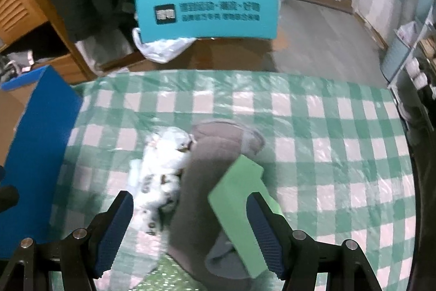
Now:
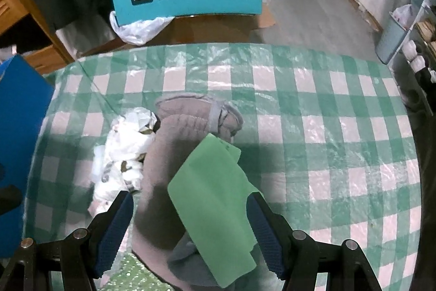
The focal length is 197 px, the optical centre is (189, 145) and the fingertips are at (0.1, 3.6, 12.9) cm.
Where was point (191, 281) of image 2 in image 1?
[226, 276]
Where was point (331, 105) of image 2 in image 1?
[338, 128]
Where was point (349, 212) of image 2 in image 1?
[350, 221]
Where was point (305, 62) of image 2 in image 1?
[316, 89]
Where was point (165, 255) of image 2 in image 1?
[201, 256]
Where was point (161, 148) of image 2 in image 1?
[199, 165]
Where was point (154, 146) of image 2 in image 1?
[192, 163]
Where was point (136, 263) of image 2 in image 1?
[172, 264]
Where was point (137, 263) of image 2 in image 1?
[172, 263]
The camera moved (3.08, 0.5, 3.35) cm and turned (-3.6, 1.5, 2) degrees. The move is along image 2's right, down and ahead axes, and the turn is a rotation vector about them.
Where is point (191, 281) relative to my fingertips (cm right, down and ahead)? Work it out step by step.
In image 1: (226, 276)
Lens distortion: too large to triangulate
Estimated depth ≈ 12.1 cm
Right of the camera ≈ 0.1 cm
Down from the camera ≈ 10.1 cm
From the fingertips = (right, down, depth) − fingertips = (0.1, 10.1, 12.1) − (0.1, 3.6, 12.9) = (0.0, 6.5, -0.8) cm
Between the fingers? no
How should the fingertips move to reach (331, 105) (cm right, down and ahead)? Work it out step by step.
In image 1: (338, 128)
Lens distortion: too large to triangulate
Estimated depth ≈ 20.9 cm
Right of the camera ≈ 19.0 cm
Down from the camera ≈ -5.3 cm
From the fingertips = (right, down, depth) − fingertips = (19.0, -5.3, 20.9) − (0.1, 3.6, 12.9) = (18.9, -8.9, 8.0) cm
Between the fingers? no
